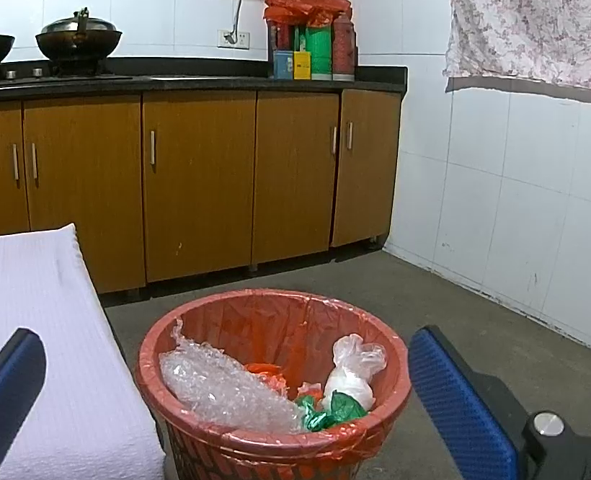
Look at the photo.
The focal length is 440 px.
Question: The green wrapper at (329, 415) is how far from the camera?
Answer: 0.46 m

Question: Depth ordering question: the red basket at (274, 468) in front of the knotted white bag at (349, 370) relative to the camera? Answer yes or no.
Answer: yes

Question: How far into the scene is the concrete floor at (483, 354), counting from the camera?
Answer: 1.30 m

